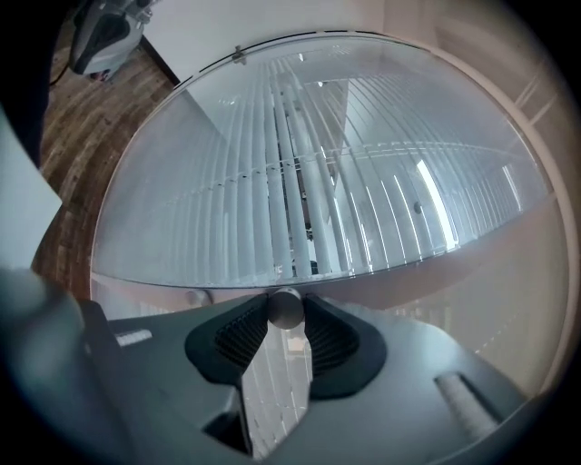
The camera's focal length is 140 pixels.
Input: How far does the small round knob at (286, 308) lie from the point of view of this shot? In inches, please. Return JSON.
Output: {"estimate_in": 4.0}
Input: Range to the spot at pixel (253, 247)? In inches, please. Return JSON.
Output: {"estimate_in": 5.8}
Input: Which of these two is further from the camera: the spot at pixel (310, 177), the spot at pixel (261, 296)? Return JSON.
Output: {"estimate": "spot at pixel (310, 177)"}
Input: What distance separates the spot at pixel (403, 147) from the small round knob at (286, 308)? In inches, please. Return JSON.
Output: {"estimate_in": 9.8}
